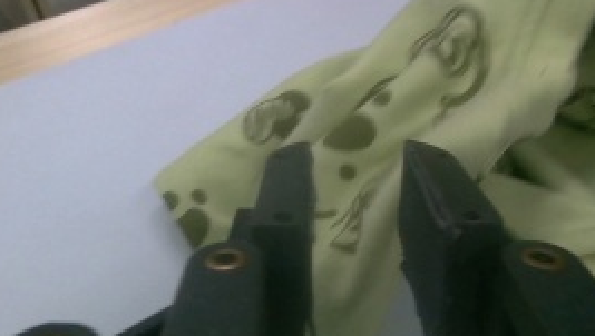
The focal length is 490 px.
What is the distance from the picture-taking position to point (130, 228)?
0.209 m

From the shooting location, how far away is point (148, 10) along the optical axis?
14.89 inches

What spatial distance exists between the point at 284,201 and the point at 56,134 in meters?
0.207

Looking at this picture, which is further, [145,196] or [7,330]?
[145,196]

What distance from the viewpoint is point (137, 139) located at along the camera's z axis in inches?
9.73

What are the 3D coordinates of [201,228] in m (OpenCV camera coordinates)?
(-0.039, 0.024, 0.200)

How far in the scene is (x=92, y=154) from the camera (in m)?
0.239

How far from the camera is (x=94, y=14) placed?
0.375m

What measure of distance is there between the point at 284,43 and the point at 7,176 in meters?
0.170

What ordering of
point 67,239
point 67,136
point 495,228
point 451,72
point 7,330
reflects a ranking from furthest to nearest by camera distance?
1. point 67,136
2. point 67,239
3. point 7,330
4. point 451,72
5. point 495,228

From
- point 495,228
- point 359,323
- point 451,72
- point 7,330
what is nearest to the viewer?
point 495,228

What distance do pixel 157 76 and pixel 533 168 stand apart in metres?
0.207

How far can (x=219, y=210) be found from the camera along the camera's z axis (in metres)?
0.203

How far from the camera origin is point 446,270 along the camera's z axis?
7.4 centimetres

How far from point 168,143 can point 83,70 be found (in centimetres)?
8.9

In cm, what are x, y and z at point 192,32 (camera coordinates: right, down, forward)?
(-6.9, -8.9, 31.6)

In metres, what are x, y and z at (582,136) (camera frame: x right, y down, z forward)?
(0.138, -0.015, 0.229)

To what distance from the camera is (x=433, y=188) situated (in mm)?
85

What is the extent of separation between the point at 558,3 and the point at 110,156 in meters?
0.201

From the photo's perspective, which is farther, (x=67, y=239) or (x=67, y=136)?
(x=67, y=136)

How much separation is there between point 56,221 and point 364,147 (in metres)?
0.146

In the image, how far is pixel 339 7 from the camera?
1.104 feet

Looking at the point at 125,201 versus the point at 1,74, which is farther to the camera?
the point at 1,74
